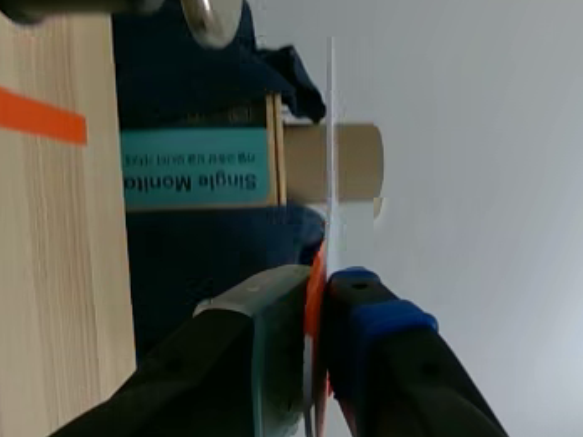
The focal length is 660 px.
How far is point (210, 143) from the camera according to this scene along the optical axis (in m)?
0.587

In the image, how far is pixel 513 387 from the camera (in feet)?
5.666

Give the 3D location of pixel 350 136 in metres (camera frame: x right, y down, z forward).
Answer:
(0.058, -0.078, 0.638)

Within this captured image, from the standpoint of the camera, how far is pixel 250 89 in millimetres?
579

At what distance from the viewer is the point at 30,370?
1.194 ft

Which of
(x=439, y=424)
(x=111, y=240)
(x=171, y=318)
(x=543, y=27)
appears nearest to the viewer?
(x=439, y=424)

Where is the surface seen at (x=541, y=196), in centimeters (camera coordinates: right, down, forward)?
(47.7, -4.3, 120.7)

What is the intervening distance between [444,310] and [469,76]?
0.637 metres

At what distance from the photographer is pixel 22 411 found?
351 millimetres

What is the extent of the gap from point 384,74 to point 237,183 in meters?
0.542

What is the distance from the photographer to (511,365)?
64.84 inches

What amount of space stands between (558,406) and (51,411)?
5.658 feet

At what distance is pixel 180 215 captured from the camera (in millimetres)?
561

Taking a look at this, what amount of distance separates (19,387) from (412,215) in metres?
1.005

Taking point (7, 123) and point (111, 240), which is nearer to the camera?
point (7, 123)

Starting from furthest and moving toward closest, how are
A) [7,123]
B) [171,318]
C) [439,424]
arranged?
[171,318] > [7,123] > [439,424]

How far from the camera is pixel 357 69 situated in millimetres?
1054

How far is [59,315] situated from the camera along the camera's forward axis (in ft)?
1.309

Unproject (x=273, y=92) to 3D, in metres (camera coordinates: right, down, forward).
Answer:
(-0.014, -0.109, 0.591)

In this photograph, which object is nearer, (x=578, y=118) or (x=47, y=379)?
(x=47, y=379)

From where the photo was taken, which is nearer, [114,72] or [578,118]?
[114,72]

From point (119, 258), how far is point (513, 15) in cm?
72.7

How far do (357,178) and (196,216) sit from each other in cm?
16.3
